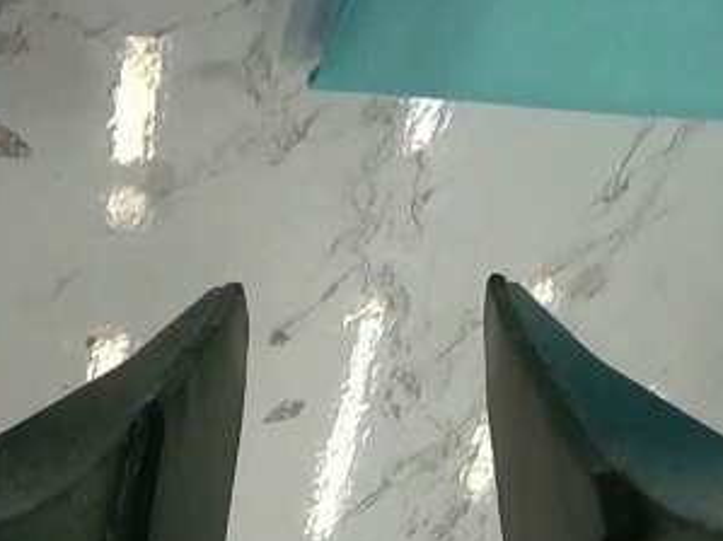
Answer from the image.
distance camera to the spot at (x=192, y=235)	0.196 m
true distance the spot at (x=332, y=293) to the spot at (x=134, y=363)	0.116 m
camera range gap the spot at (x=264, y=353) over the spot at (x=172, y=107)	0.048 m
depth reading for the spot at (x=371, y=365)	0.245 m
